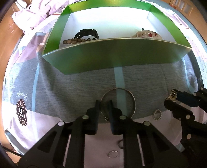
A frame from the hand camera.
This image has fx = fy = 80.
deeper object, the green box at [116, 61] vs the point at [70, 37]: point at [70, 37]
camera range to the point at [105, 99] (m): 0.128
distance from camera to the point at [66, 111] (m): 0.124
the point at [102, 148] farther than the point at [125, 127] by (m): 0.038
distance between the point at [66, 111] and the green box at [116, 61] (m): 0.122
